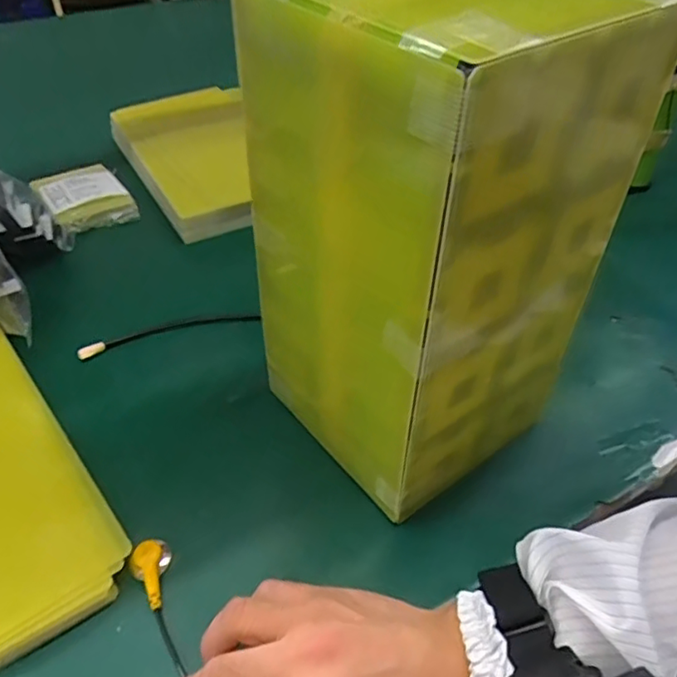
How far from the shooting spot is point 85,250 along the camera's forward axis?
0.593 m

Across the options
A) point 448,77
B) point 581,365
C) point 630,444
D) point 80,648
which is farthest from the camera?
point 581,365

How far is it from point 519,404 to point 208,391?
0.761 ft

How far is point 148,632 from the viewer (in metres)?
0.323

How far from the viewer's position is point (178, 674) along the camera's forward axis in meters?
0.311

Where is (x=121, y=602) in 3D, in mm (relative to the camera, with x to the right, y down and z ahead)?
(-124, 151, 334)

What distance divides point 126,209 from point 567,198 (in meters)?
0.478

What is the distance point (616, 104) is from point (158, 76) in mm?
733

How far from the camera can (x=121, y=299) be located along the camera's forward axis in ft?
1.985

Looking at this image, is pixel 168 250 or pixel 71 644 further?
pixel 168 250

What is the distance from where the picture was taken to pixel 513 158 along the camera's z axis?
8.92 inches

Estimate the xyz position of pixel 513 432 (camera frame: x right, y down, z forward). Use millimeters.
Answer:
(122, 66, 409)

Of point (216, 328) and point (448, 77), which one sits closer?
point (448, 77)

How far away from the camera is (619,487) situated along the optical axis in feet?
1.285

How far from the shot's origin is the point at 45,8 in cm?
230.3

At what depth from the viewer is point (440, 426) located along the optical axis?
0.321 metres

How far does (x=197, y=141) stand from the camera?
61.3 cm

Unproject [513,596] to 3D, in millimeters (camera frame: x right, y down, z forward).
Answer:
(90, 132, 300)

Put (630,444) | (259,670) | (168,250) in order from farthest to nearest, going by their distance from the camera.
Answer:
1. (168,250)
2. (630,444)
3. (259,670)

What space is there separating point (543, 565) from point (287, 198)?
8.99 inches

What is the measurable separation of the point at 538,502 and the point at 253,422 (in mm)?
208

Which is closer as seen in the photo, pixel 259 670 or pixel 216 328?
pixel 259 670

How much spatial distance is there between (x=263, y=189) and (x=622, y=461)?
0.305 meters
